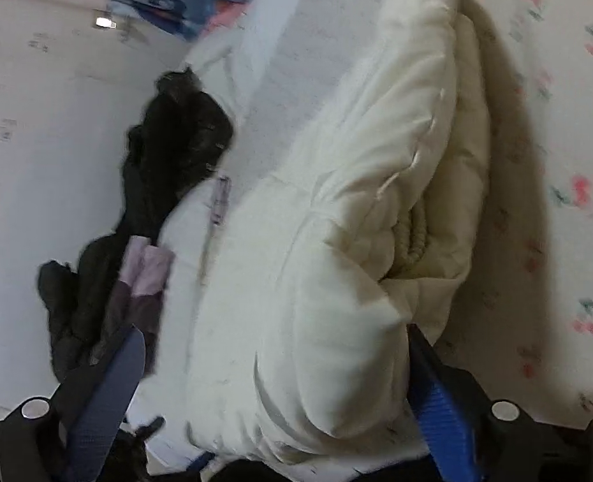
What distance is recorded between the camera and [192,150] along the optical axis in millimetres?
1020

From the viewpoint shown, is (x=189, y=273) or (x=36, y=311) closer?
(x=189, y=273)

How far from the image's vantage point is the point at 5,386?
0.95 metres

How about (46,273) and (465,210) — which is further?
(46,273)

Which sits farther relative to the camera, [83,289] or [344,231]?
[83,289]

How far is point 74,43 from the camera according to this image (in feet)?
4.22

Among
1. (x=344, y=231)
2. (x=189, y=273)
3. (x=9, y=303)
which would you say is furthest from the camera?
(x=9, y=303)

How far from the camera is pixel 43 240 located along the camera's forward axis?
117.2 centimetres

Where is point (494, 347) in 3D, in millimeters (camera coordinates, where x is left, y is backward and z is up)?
(-90, -157, -48)

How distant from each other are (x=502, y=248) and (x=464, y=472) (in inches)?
4.75

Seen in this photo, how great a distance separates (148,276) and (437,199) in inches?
31.04

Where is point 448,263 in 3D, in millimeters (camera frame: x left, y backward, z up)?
(-60, -146, -9)

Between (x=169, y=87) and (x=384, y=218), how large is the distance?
1.04 m

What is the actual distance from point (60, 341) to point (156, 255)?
1.235 ft

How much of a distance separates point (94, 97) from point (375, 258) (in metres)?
1.66

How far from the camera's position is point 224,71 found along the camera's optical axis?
103.1cm

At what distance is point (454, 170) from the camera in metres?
0.15

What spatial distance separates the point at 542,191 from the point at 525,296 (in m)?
0.05

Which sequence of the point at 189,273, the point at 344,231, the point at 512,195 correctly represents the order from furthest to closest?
the point at 189,273
the point at 512,195
the point at 344,231

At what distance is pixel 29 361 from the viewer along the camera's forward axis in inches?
40.18

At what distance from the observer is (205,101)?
102.5 centimetres

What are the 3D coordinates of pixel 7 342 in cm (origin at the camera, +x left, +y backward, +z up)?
(94.2, -100.3, -34.9)

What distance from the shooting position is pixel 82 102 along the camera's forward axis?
137.8cm
